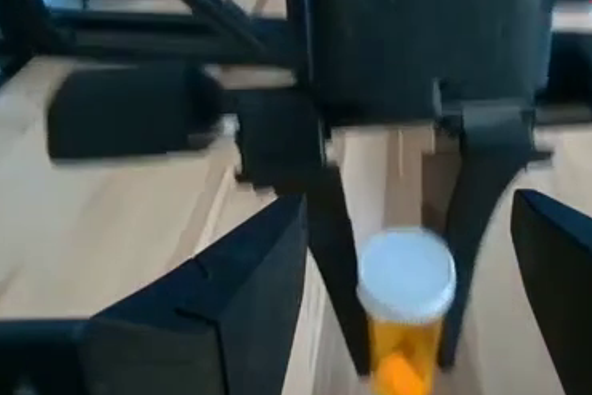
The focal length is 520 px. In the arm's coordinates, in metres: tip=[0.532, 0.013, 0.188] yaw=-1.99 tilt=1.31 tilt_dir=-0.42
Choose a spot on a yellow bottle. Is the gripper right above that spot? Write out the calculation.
Yellow bottle: pixel (407, 264)
Where the gripper would land: (406, 301)
Error right in the image ≈ 0.000 m
Error up in the image ≈ 0.011 m
Image right, in the arm's axes = (cos(yaw), sin(yaw)) = (cos(-1.99), sin(-1.99)) = (-0.407, -0.913)
Image up, in the arm's axes = (-sin(yaw), cos(yaw)) = (0.913, -0.407)
Move = error right × image right + error up × image up = 0.000 × (-0.407, -0.913) + 0.011 × (0.913, -0.407) = (0.010, -0.004) m
New position = tip + move = (0.532, 0.013) + (0.010, -0.004) = (0.542, 0.009) m
Length of the move = √(0.010² + (-0.004)²) = 0.011 m
Lined up (within 0.02 m)? 0.011 < 0.02, so yes
